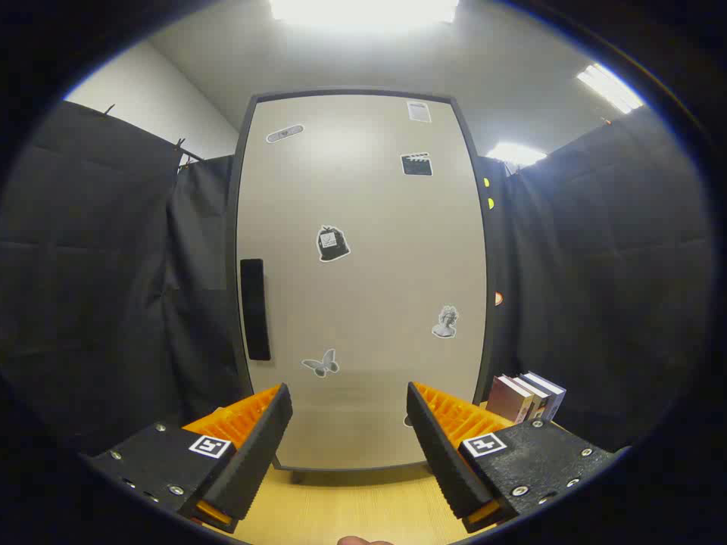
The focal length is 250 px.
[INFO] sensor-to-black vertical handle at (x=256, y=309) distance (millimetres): 287
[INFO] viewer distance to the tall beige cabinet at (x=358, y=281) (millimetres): 301
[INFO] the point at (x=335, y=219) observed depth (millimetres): 296
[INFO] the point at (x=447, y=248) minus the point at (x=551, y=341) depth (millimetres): -353
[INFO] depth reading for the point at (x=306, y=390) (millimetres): 300
